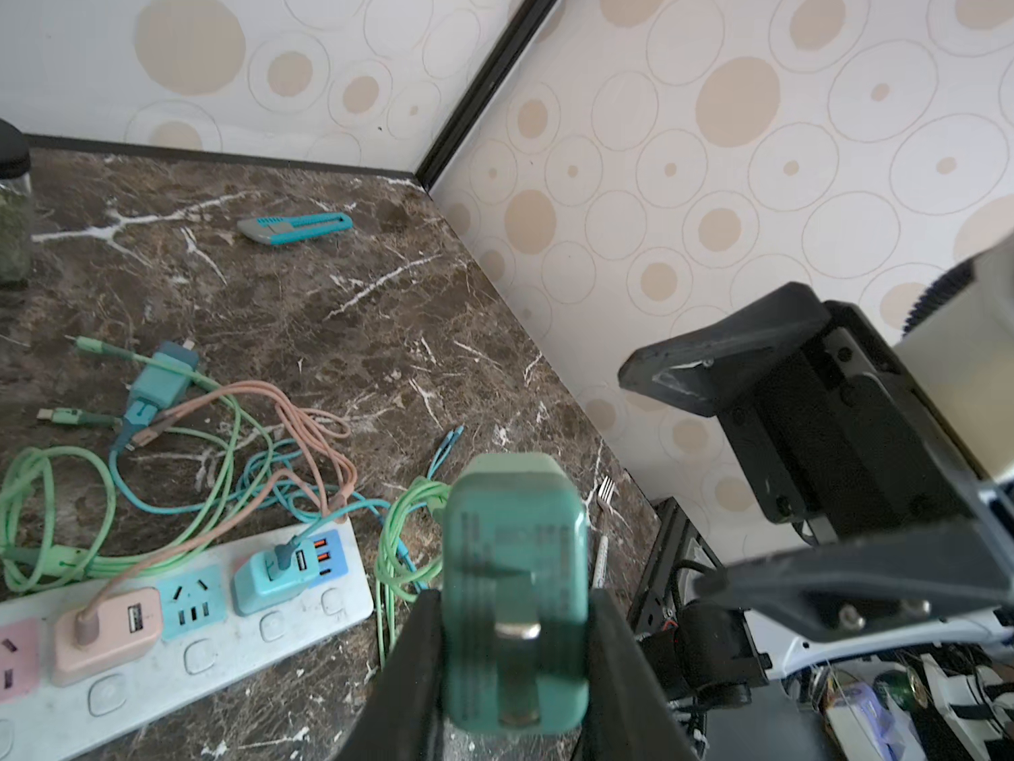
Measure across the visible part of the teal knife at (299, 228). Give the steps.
True size: about 14.4 cm
Opposite edges: (241, 233), (353, 225)
Apparent size = sqrt((353 - 241)^2 + (233 - 225)^2) = 112 px
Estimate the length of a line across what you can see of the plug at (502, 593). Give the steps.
True size: about 2.6 cm
Opposite edges: (442, 593), (588, 593)
Apparent size = 588 - 442 = 146 px
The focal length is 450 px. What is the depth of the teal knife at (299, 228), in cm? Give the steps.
Distance = focal length * true size / apparent size = 450 * 14.4 / 112 = 57.9 cm
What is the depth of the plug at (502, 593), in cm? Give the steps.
Distance = focal length * true size / apparent size = 450 * 2.6 / 146 = 8.0 cm
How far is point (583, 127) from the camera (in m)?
0.732
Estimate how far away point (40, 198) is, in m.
0.381
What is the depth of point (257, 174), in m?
0.567
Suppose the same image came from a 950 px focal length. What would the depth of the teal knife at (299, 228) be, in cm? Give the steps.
Distance = focal length * true size / apparent size = 950 * 14.4 / 112 = 122.1 cm
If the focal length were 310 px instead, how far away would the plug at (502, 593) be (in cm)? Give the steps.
Distance = focal length * true size / apparent size = 310 * 2.6 / 146 = 5.5 cm
